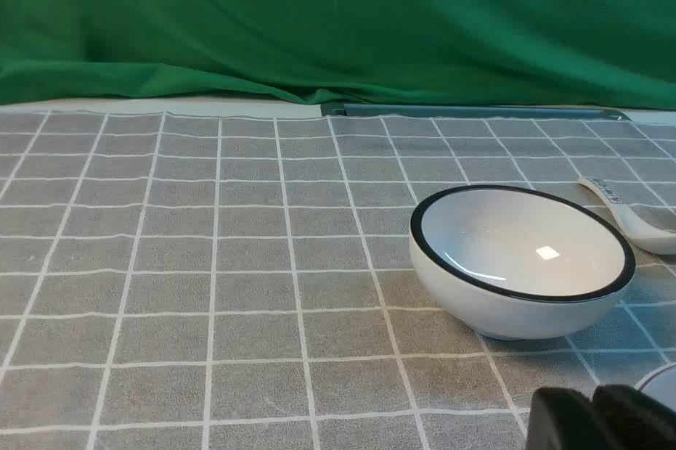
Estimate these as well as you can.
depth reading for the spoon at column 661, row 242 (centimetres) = 42.2
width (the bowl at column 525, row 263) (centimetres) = 11.0
